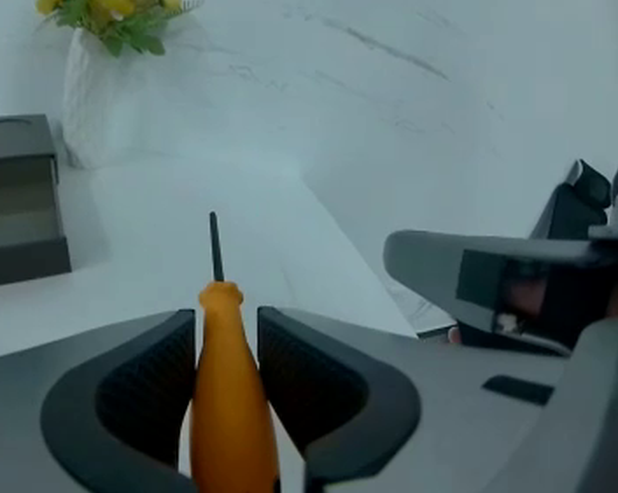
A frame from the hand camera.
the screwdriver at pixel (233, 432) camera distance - 0.077 m.
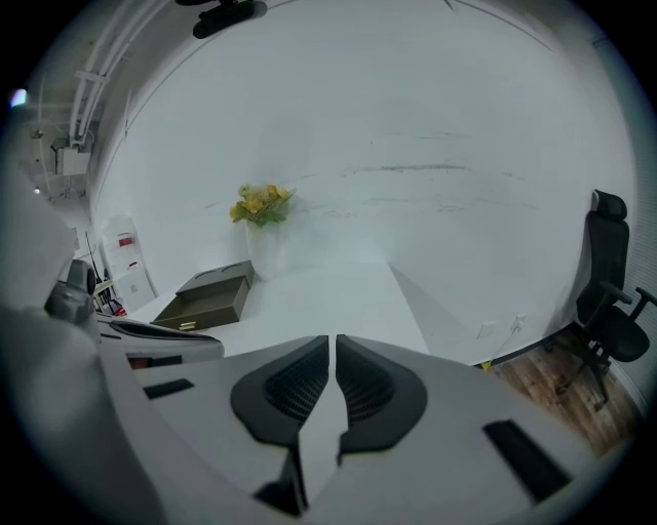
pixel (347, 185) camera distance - 0.441 m.
